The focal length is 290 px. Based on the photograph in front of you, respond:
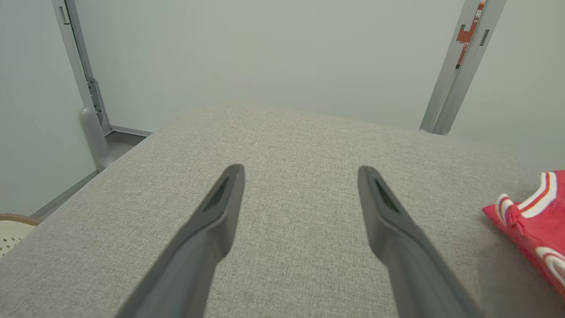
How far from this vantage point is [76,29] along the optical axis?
79.4cm

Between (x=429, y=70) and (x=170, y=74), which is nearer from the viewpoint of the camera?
(x=429, y=70)

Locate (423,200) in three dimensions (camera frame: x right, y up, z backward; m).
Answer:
(0.145, -0.043, -0.287)

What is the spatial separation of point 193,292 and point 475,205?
12.27 inches

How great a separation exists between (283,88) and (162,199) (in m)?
0.55

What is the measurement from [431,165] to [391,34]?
42.3 cm

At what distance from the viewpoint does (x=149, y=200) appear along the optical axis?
0.914 feet

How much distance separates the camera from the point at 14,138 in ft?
1.76

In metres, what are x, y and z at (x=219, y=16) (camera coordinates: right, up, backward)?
(-0.153, 0.352, -0.701)

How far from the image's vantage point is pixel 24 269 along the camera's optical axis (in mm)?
217

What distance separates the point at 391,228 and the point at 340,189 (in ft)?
0.73

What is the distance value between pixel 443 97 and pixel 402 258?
743mm

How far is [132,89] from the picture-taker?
2.840 feet

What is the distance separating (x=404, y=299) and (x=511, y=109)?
0.82 m

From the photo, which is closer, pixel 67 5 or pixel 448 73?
pixel 448 73

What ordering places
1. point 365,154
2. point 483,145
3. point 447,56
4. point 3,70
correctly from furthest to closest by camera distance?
point 447,56, point 3,70, point 483,145, point 365,154

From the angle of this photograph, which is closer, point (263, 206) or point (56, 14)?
point (263, 206)

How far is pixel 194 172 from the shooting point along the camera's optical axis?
316mm

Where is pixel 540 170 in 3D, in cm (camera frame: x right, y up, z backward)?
(34.6, -1.5, -36.0)

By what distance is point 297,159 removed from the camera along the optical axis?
0.34 metres

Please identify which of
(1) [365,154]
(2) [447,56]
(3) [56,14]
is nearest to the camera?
(1) [365,154]

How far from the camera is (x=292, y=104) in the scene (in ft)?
2.56

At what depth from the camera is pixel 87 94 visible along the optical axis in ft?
2.23
